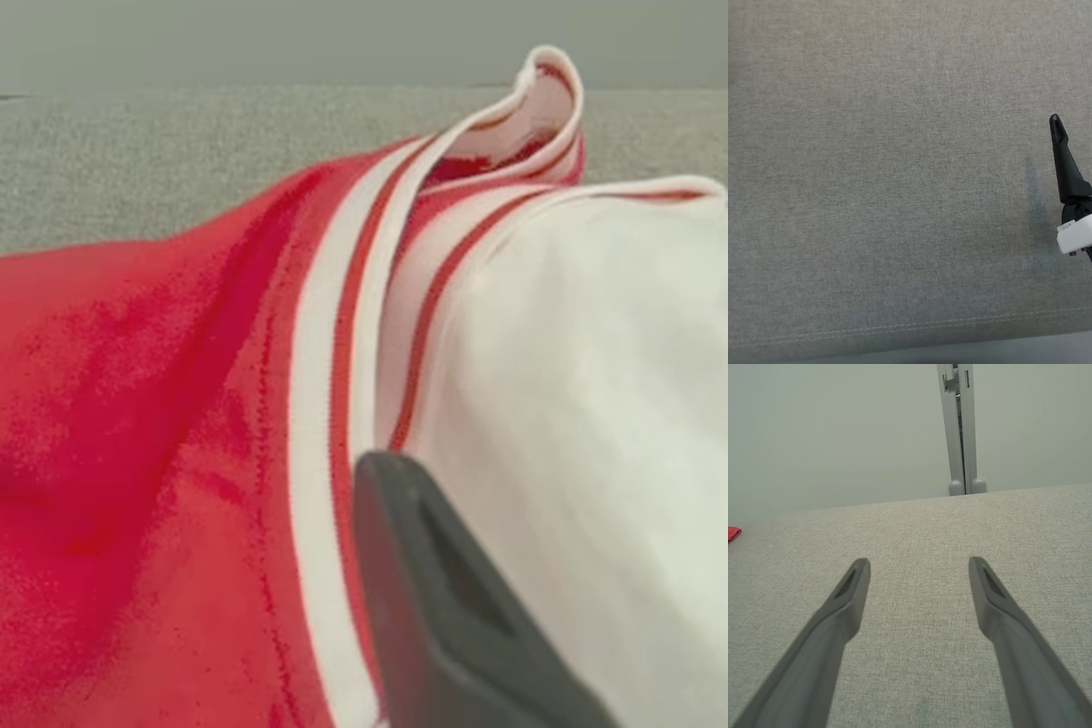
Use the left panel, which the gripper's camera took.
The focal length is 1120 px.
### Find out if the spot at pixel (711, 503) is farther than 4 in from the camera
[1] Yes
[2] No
1

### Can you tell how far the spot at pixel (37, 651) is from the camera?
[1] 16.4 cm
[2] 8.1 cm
1

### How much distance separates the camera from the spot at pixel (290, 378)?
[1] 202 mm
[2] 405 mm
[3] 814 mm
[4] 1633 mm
1

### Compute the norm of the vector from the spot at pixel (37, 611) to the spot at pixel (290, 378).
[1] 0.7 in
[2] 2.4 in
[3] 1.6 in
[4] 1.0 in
2

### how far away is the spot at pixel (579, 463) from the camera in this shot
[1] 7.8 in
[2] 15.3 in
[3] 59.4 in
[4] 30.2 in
1

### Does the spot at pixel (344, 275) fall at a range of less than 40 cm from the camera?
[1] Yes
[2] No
1

